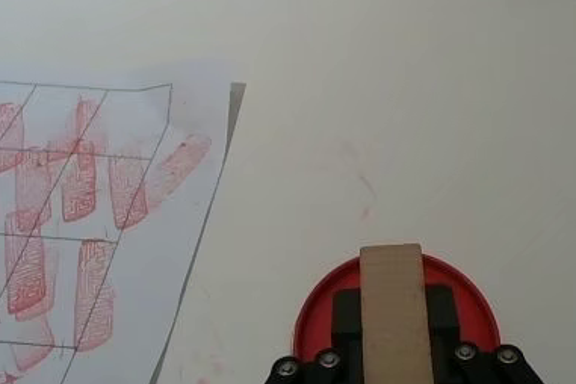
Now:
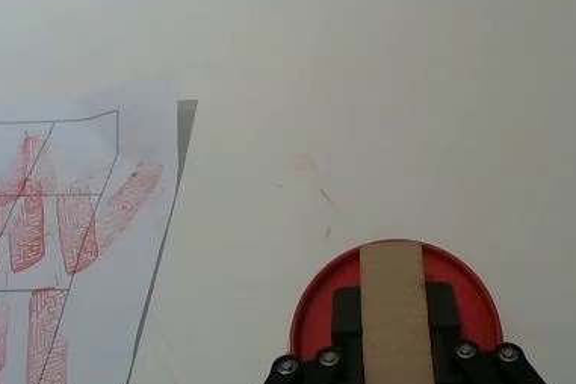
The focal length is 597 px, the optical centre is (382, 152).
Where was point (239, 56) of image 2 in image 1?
[287, 48]
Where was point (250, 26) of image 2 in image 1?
[298, 22]
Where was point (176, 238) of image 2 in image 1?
[221, 205]
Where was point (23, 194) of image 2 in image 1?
[76, 152]
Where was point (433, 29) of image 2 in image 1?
[469, 42]
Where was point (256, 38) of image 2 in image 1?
[303, 33]
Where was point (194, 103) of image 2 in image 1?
[242, 86]
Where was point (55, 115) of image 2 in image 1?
[109, 84]
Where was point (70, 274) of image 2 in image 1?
[119, 228]
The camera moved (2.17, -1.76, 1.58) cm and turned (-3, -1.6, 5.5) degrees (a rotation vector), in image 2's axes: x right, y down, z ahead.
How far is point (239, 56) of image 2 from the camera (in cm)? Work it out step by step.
In image 1: (287, 48)
Lens distortion: small
Without the rotation = (287, 48) rotated by (3, 1.6, -5.5) degrees = (292, 25)
Disparity in x = 292 - 239 = 53 px
Pixels from centre = 292 - 382 = -90 px
Depth = (focal length * move right - pixels from centre * move ahead) / disparity = (597 * 2.17 - (-90) * 1.58) / 53 = (1295.49 - (-142.2)) / 53 = 1437.69 / 53 = 27.1 cm
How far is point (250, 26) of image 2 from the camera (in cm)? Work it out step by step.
In image 1: (298, 22)
Lens distortion: small
Without the rotation = (298, 22) rotated by (3, 1.6, -5.5) degrees = (300, -3)
Disparity in x = 300 - 250 = 50 px
Pixels from centre = 300 - 382 = -82 px
Depth = (focal length * move right - pixels from centre * move ahead) / disparity = (597 * 2.17 - (-82) * 1.58) / 50 = (1295.49 - (-129.56)) / 50 = 1425.05 / 50 = 28.5 cm
